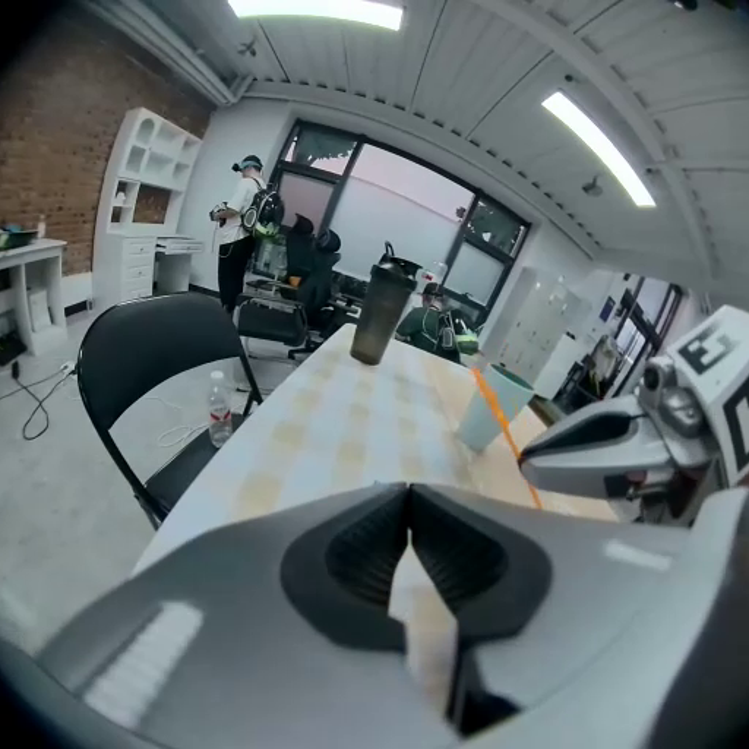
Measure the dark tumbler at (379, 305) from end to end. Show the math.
Actual size ≈ 20.9 cm
Endpoints: (355, 357), (402, 259)
Size in pixels = √((402 - 355)² + (357 - 259)²) = 109 px
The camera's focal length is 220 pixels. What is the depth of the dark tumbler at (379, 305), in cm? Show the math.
Distance from the camera = focal length × actual size / size in pixels = 220 × 20.9 / 109 = 42.2 cm
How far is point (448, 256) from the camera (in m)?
2.782
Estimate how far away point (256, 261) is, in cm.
253.1
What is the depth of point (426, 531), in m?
0.086
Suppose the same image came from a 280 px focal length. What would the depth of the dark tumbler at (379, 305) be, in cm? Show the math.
Distance from the camera = focal length × actual size / size in pixels = 280 × 20.9 / 109 = 53.7 cm
